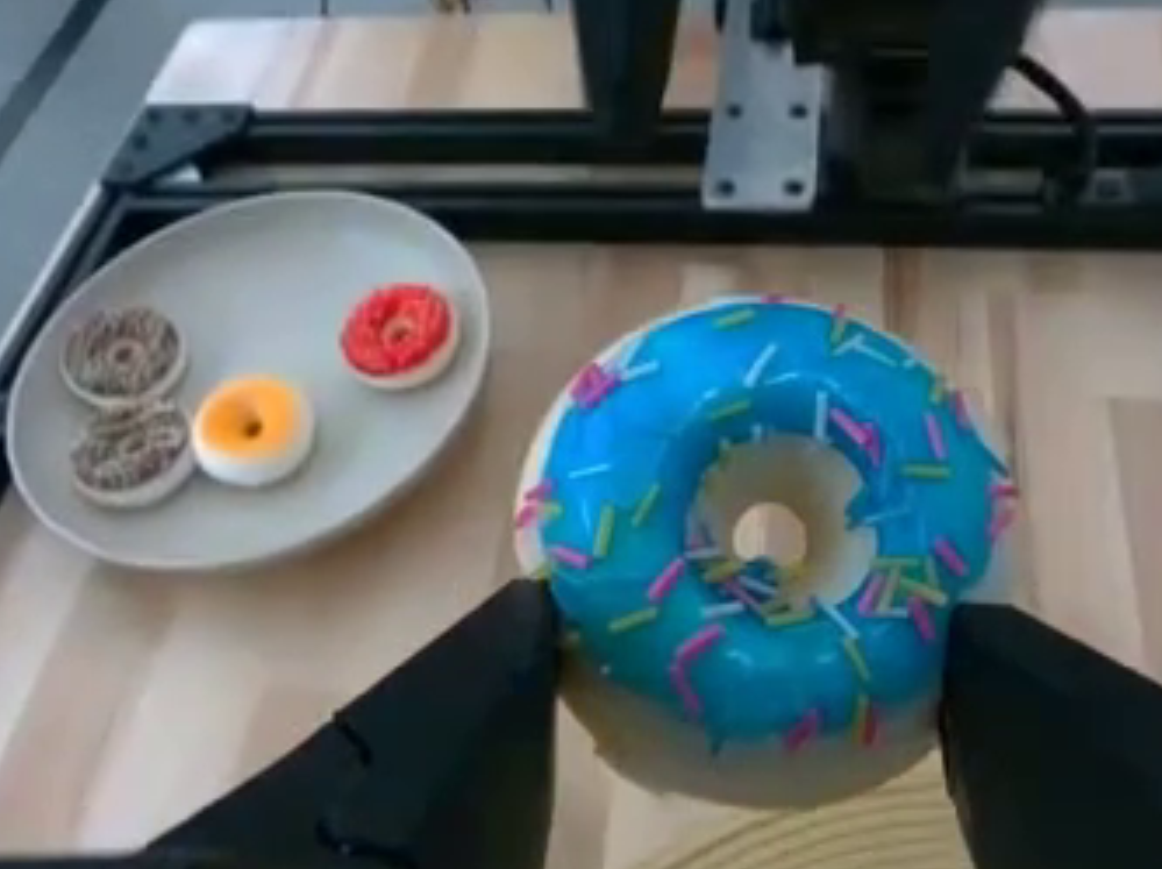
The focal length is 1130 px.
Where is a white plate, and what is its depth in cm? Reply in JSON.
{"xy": [319, 273], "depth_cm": 50.8}
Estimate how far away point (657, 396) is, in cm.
10.5
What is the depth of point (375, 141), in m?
0.564
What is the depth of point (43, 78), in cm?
216.8
